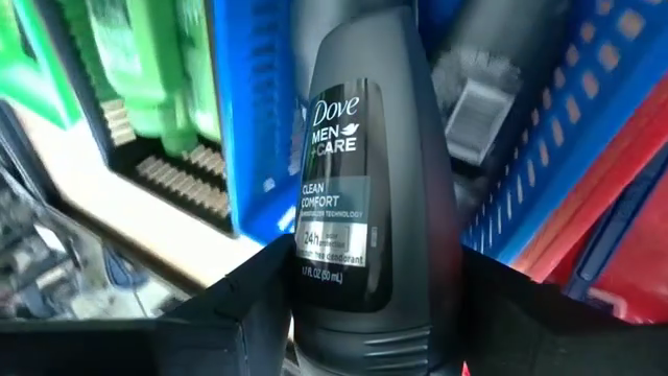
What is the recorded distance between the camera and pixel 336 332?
0.071 meters

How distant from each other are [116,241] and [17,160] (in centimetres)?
15.5

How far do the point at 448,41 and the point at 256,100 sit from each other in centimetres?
7.6

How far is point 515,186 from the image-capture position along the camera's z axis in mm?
108

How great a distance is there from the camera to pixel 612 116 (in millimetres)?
70

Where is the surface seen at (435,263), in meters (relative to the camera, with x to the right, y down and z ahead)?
(0.020, 0.015, 0.070)

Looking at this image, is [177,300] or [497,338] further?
[177,300]

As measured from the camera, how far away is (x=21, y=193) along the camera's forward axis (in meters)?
0.472

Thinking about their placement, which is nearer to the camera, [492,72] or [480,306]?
[480,306]

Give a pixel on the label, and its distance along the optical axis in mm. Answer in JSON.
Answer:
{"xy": [364, 307], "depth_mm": 69}

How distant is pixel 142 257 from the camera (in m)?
0.409

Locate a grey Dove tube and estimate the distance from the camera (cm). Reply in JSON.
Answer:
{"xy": [355, 198], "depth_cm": 7.2}

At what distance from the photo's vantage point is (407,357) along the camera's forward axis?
6.7 centimetres

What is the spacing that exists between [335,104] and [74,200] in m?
0.501

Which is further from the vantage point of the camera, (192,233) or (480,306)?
(192,233)

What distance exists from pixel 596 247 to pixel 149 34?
0.669 ft

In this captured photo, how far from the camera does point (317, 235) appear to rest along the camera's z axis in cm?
7.6

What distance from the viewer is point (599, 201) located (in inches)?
3.23

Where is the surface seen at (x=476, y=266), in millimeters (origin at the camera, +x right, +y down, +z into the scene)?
(34, 18, 82)
